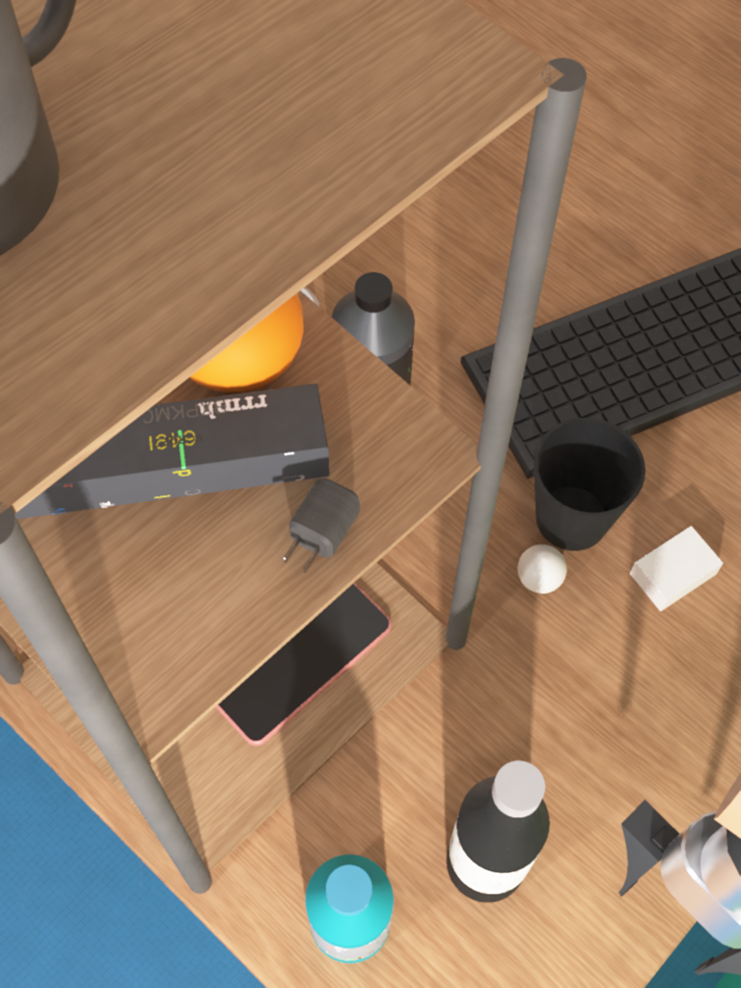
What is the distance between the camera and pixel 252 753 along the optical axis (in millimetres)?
1014

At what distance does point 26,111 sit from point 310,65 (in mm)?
121

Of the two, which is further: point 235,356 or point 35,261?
point 235,356

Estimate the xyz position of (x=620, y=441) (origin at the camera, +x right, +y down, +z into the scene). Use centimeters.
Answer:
(20.1, -4.2, 104.9)

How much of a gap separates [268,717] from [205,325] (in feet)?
2.015

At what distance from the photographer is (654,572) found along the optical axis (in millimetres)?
1065

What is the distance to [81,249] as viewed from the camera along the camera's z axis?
1.523 ft

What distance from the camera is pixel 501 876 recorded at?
34.49 inches

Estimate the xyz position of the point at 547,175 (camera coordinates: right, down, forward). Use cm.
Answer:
(7.3, -13.2, 54.2)

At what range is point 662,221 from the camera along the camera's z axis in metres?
1.255

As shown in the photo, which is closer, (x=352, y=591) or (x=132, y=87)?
(x=132, y=87)

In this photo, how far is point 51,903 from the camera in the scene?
1866 mm

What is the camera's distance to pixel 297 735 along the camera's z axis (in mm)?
1020

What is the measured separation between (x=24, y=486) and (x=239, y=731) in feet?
2.038

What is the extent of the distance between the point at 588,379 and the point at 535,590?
0.690 ft

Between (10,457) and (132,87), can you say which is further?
(132,87)

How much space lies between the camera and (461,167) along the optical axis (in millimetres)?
1283
